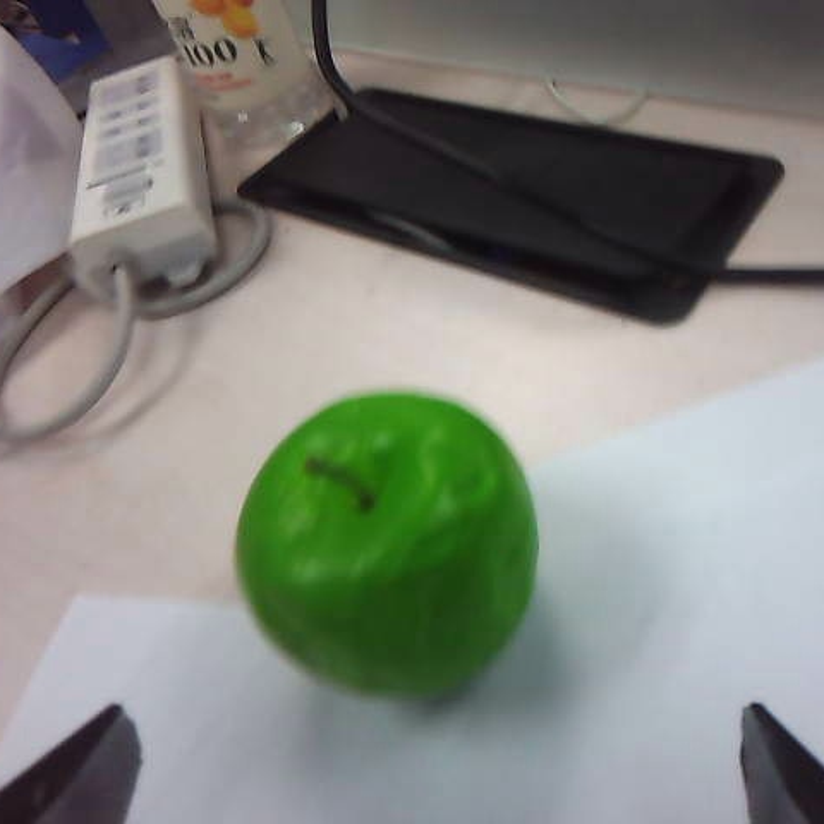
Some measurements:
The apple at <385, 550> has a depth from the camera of 7.2 inches.
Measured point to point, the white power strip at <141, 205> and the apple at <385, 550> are 9.8 inches apart.
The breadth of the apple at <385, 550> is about 3.0 inches.
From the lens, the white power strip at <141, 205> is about 13.8 inches away.
